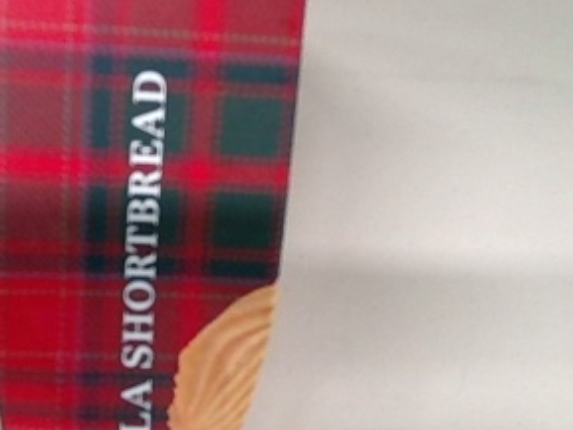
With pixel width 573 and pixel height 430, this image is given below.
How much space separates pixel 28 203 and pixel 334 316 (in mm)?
156

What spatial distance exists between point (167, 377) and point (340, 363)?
143 millimetres

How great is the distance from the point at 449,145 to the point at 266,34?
0.519 ft

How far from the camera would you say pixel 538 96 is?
26.0 centimetres

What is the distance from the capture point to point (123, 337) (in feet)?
0.349

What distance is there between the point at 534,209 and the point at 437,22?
0.068 meters

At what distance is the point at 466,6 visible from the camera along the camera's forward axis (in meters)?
0.252

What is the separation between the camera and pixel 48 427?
107 mm

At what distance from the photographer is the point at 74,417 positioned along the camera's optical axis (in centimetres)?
10.7

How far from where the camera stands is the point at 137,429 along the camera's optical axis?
10.9cm

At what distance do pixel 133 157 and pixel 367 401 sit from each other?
0.168 metres

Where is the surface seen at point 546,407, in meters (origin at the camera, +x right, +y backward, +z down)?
(0.085, -0.267, 0.064)

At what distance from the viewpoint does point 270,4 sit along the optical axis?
10.3 cm

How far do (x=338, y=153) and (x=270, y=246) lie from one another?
0.136m

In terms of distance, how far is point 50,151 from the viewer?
3.93 inches

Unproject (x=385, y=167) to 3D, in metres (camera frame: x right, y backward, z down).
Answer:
(0.030, -0.247, -0.015)

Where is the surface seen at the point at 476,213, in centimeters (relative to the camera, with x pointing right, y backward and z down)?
(6.0, -25.6, 0.0)

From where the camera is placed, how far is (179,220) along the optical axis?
10.5 cm

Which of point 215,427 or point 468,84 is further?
point 468,84

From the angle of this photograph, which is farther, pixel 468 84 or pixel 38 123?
pixel 468 84

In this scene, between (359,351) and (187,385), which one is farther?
(359,351)
